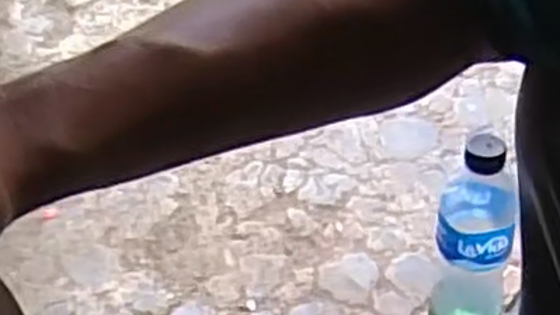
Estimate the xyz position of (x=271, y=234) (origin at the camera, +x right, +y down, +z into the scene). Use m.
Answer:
(-0.009, 0.082, 1.001)

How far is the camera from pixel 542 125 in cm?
41.4

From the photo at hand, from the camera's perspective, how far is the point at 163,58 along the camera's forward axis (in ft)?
1.14

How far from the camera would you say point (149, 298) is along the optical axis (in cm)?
93.7

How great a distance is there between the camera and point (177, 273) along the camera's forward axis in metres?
0.96

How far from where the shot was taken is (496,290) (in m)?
0.84

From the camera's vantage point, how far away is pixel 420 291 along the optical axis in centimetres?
90.9

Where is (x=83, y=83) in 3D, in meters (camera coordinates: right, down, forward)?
(-0.069, -0.026, 0.336)

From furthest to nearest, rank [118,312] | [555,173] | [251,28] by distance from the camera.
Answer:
1. [118,312]
2. [555,173]
3. [251,28]

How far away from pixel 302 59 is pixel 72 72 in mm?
92

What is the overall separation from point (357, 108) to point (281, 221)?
59.3 cm

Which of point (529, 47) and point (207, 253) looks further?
point (207, 253)

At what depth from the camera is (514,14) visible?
38.2 centimetres

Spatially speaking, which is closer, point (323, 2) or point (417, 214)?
point (323, 2)

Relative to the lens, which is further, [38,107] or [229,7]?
[229,7]

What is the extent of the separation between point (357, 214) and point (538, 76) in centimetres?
61.1

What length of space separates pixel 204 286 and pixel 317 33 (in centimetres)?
60.7

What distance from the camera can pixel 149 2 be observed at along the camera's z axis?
4.447 feet

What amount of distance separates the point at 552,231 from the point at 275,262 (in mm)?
548

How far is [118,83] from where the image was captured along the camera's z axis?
1.116 feet

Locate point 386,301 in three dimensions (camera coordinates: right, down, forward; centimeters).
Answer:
(10.3, 13.9, 90.1)

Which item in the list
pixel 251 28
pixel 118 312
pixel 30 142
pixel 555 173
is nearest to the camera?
pixel 30 142

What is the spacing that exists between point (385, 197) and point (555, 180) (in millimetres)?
590
